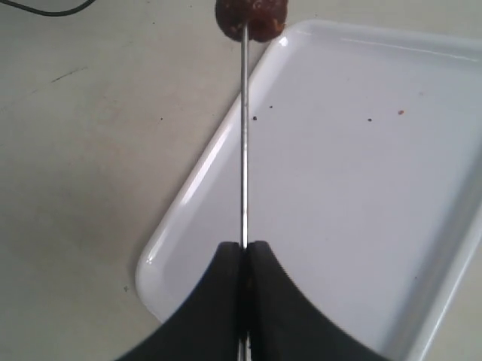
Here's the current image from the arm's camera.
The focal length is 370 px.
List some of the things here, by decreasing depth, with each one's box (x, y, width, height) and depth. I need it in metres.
1. white plastic tray: [136, 21, 346, 339]; 0.250 m
2. brown meatball: [215, 0, 73, 42]; 0.107 m

